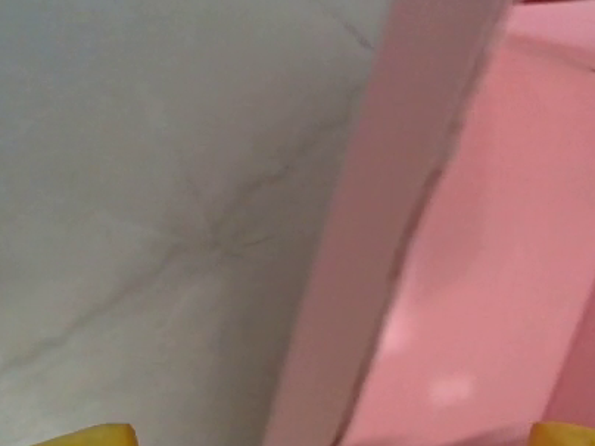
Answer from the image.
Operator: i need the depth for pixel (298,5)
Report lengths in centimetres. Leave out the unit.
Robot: 15.1
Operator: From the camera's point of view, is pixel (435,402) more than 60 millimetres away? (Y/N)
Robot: Y
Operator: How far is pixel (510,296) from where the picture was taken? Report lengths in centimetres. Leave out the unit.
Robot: 15.1
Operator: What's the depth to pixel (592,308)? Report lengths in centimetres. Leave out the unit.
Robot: 16.6
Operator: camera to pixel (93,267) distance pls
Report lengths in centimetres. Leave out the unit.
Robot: 13.2
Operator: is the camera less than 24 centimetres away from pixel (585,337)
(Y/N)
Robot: Y
